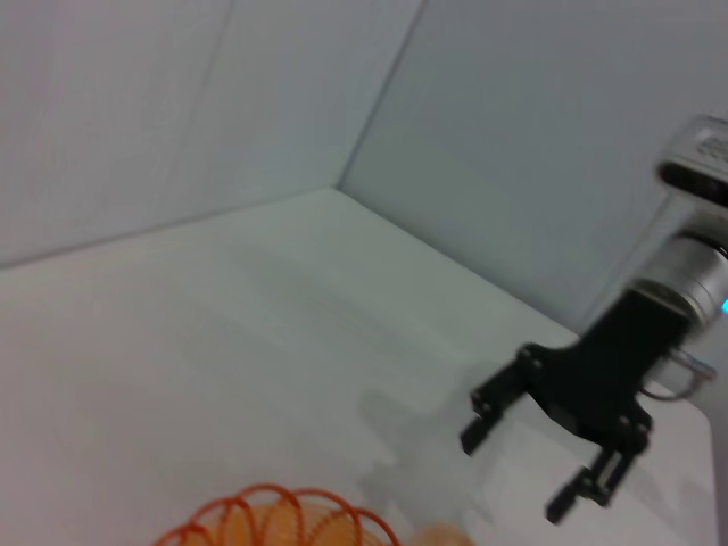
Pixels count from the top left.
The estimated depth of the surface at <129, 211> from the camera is 24.6 inches.
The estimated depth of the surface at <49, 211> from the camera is 21.2 inches.
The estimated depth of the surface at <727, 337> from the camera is 34.3 inches.
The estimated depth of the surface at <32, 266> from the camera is 21.5 inches.
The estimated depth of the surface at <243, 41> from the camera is 24.2 inches.
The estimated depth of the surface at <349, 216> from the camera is 37.0 inches.
